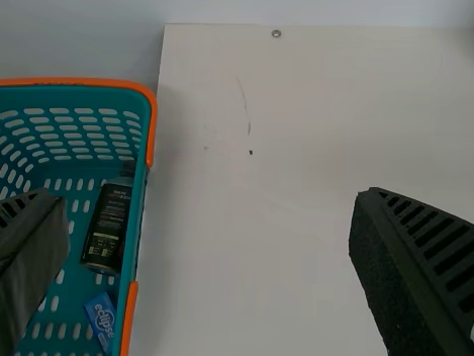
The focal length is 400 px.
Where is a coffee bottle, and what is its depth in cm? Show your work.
Pixel: (107, 224)
Edge pixels: (99, 272), (113, 179)
Size in pixels = sqrt((113 - 99)**2 + (272 - 179)**2) = 94 px
True size ~ 13.0 cm
Distance from the camera = focal length * true size / size in pixels = 400 * 13.0 / 94 = 55.3 cm
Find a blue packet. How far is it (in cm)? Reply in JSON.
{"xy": [99, 318], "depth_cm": 52.0}
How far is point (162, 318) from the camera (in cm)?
41.2
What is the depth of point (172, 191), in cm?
47.7
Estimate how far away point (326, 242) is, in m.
0.449
